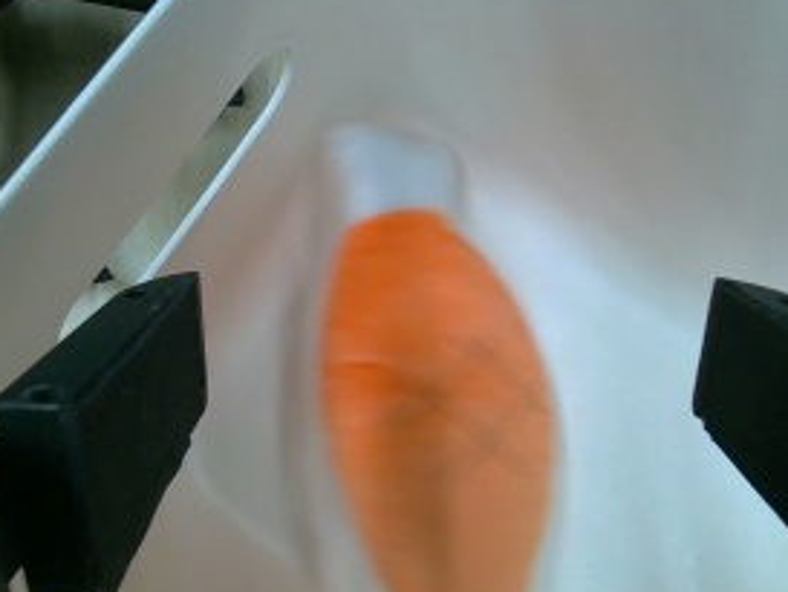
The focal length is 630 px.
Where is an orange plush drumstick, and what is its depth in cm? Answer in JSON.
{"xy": [434, 379], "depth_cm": 22.7}
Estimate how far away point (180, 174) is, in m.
0.264
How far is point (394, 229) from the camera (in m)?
0.238
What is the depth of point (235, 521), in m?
0.224
